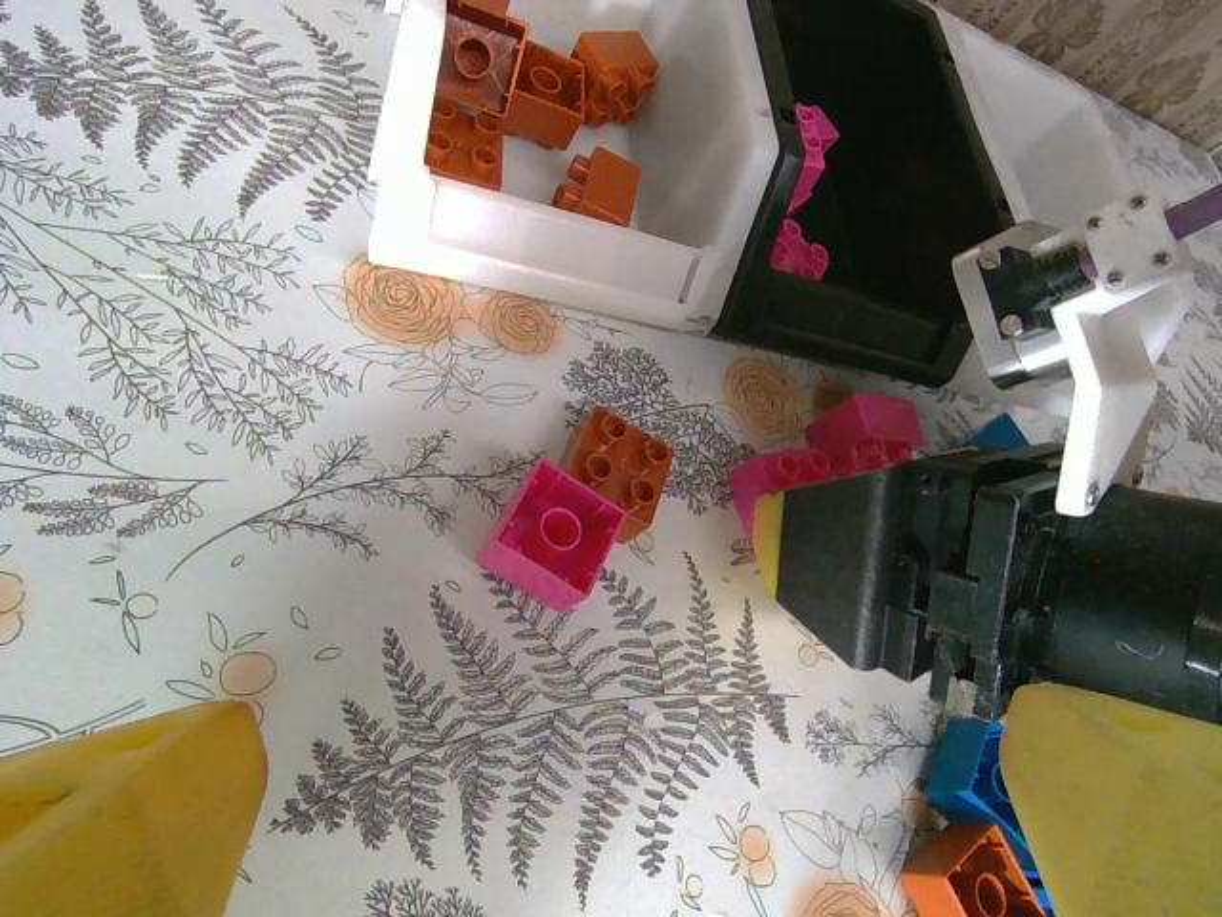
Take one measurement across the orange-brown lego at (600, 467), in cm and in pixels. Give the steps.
Real size ≈ 3.3 cm
Edge pixels: (567, 448), (658, 501)
Size in the image = √((658 - 567)² + (501 - 448)²) = 105 px
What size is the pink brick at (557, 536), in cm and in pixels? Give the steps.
Real size ≈ 3.6 cm
Edge pixels: (523, 590), (589, 487)
Size in the image = √((589 - 523)² + (590 - 487)²) = 122 px
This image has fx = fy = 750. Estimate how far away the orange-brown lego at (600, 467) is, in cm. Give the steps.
Distance = focal length · real size / size in the image = 750 · 3.3 / 105 = 23.6 cm
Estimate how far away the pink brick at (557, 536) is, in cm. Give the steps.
Distance = focal length · real size / size in the image = 750 · 3.6 / 122 = 22.1 cm
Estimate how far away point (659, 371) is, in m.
0.289
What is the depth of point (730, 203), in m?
0.252
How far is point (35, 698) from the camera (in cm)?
16.6
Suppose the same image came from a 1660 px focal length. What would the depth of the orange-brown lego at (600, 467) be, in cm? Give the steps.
Distance = focal length · real size / size in the image = 1660 · 3.3 / 105 = 52.2 cm
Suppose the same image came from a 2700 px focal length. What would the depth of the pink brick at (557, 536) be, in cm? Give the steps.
Distance = focal length · real size / size in the image = 2700 · 3.6 / 122 = 79.7 cm
